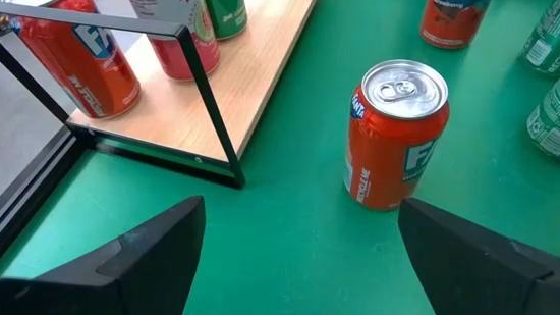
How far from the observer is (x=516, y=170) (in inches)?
12.19

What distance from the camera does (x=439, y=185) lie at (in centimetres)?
30.9

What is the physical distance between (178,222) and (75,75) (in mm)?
268

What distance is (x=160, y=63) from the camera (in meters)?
0.352

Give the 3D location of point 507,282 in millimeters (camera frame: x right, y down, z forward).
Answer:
(44, 24, 64)

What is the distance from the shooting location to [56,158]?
1.153ft

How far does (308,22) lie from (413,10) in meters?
0.149

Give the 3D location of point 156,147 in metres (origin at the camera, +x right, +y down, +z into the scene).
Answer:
(-0.119, -0.010, 0.314)

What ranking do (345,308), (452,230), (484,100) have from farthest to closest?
(484,100)
(345,308)
(452,230)

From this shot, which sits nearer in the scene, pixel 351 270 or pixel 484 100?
pixel 351 270

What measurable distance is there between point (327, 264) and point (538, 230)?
6.99 inches

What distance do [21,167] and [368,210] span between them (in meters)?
1.704

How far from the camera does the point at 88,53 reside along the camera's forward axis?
0.274m

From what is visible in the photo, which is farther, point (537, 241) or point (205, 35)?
point (205, 35)

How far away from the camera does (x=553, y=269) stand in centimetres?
6.2

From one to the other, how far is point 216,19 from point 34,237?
0.955 ft

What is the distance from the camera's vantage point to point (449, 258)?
8.1 cm

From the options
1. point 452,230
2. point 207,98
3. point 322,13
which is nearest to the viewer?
point 452,230

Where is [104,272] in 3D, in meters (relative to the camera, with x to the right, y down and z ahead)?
(-0.031, 0.021, 0.058)

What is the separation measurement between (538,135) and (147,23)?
343 millimetres

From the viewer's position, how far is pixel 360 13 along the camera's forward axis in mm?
471

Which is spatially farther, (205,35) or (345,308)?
(205,35)

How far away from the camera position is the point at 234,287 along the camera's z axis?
274mm
